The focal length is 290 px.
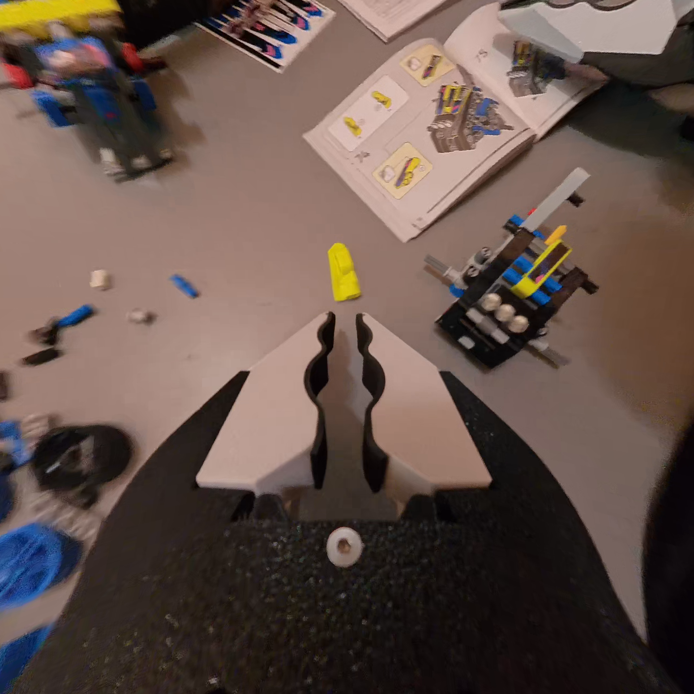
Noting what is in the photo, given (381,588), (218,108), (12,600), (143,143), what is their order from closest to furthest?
(381,588) → (12,600) → (143,143) → (218,108)

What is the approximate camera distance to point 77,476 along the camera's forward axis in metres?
0.129

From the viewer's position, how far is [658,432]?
0.574 feet

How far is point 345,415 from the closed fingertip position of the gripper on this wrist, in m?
0.054

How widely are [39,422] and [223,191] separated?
0.162m

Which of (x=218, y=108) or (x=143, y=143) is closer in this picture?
(x=143, y=143)

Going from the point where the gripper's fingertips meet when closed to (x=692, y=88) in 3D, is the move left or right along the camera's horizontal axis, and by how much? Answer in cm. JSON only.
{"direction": "right", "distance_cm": 22.2}

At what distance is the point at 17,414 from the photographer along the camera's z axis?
148 millimetres

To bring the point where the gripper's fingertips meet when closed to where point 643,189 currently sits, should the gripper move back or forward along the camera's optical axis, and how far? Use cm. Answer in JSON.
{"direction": "forward", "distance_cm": 6.4}

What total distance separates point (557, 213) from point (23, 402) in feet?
1.128

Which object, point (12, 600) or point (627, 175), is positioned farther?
point (627, 175)

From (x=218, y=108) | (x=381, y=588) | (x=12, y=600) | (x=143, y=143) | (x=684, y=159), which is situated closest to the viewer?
(x=381, y=588)

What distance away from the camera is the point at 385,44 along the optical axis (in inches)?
8.94

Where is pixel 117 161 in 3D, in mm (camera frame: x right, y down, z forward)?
(-142, -114, 179)

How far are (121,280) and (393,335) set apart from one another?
6.36 inches

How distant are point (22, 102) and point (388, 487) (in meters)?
0.312

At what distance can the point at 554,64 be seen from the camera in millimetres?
216

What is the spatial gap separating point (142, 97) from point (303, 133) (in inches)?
3.74

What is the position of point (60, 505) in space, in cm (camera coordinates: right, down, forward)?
(-13.2, 7.3, 13.5)

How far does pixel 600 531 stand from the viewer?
160 millimetres

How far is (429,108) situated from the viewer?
194 mm

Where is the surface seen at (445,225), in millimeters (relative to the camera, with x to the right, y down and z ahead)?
(67, -82, 196)

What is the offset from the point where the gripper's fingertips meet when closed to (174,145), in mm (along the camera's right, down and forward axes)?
(-113, -118, 38)

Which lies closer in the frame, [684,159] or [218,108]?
[218,108]

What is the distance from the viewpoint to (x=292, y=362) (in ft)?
0.329

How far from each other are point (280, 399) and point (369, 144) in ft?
0.632

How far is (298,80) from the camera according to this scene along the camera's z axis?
8.32 inches
